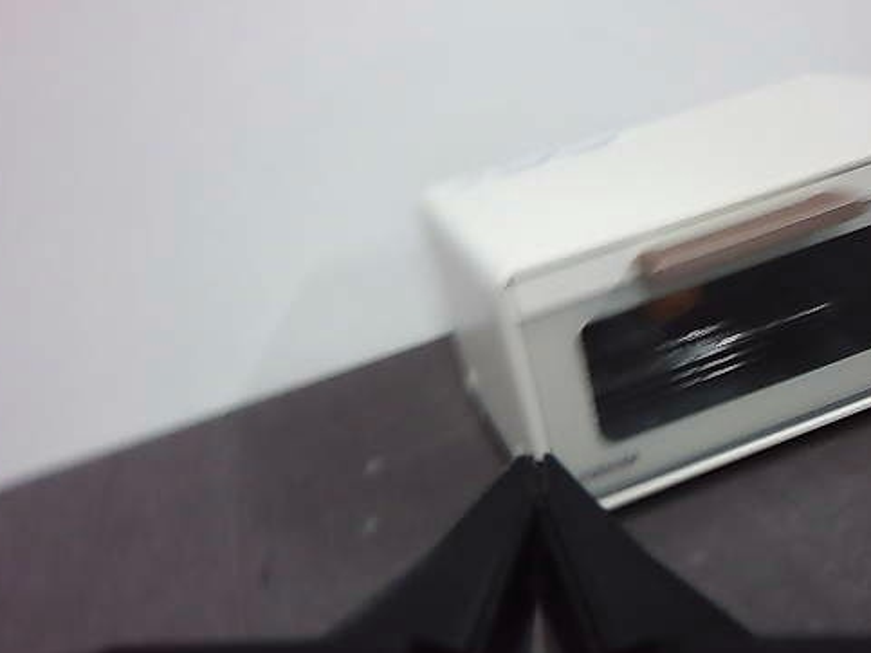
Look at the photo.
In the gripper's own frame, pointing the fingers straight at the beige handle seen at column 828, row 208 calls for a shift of 16.8 centimetres to the right and 3.6 centimetres down.
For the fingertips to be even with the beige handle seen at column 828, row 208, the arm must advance 36.0 centimetres.
